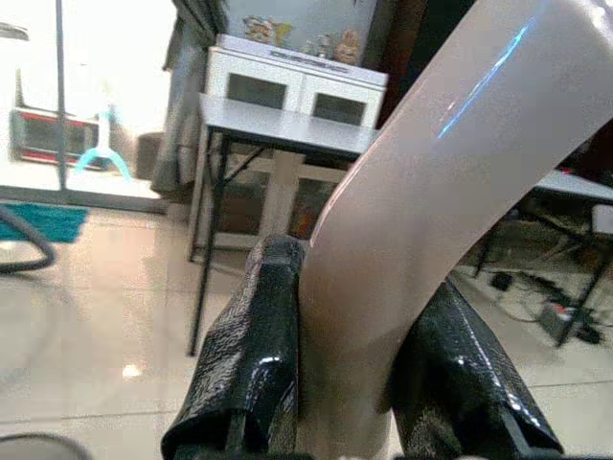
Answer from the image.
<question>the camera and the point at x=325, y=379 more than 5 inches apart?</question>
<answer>No.</answer>
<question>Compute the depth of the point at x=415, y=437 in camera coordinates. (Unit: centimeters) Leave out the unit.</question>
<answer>6</answer>
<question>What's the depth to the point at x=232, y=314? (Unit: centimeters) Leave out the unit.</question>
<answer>6</answer>
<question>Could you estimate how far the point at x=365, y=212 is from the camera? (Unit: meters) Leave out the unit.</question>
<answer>0.06</answer>
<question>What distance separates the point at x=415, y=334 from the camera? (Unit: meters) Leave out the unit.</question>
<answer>0.06</answer>
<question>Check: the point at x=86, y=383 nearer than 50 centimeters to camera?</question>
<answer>No.</answer>
